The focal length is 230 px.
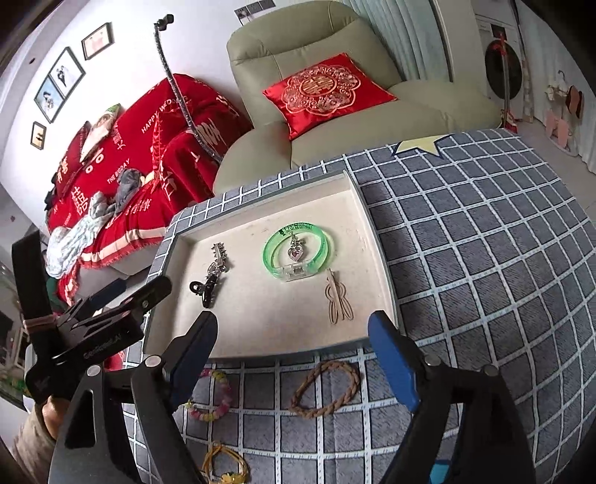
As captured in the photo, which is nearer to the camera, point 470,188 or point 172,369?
point 172,369

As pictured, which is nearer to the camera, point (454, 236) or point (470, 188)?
point (454, 236)

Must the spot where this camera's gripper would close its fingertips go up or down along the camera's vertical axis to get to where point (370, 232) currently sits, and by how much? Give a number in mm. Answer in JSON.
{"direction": "up", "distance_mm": 59}

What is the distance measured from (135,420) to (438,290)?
42.3 cm

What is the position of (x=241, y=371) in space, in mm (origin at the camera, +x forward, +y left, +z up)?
(210, 52, -120)

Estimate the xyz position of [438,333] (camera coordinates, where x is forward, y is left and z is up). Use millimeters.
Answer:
(159, -125, -67)

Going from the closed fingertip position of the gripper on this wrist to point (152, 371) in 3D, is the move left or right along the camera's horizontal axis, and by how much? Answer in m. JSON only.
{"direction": "left", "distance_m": 0.053}

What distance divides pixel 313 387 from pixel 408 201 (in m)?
0.233

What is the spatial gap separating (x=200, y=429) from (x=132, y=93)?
2008 millimetres

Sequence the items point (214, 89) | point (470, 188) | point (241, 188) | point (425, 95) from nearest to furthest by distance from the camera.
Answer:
point (470, 188), point (241, 188), point (425, 95), point (214, 89)

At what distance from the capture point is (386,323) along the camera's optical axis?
94mm

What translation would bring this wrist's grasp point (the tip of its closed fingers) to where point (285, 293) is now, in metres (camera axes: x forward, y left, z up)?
(0.113, 0.008, -0.005)

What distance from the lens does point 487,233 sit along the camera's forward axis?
0.599 feet

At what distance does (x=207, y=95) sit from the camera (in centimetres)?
109.7

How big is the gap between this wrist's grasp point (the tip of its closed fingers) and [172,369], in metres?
0.076

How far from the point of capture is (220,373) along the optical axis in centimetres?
21.2

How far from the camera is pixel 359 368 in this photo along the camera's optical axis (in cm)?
17.1

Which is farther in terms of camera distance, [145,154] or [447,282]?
[145,154]

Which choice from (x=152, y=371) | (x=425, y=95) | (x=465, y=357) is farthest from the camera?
(x=425, y=95)

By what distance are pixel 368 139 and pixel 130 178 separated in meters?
1.439

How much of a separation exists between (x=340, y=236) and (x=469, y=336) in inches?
6.94

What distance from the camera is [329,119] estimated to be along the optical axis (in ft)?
2.184

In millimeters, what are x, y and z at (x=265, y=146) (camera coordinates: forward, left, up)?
(676, 85, 346)

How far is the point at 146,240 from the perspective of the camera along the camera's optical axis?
985mm

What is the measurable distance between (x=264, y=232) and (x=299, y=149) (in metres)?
0.450

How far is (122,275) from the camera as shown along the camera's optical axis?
4.081ft

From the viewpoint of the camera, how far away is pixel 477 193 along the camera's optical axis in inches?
8.37
